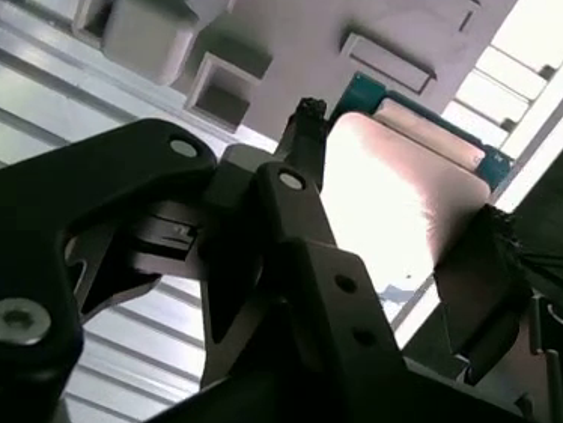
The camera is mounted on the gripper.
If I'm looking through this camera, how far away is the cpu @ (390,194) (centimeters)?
Approx. 14.3 cm
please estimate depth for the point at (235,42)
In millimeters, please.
Approx. 364 mm
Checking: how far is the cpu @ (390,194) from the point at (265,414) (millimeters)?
Approx. 82 mm
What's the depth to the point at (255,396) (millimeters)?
Approx. 73 mm
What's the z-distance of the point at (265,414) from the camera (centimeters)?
Approx. 7.1 cm
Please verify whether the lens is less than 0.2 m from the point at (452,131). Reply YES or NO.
YES
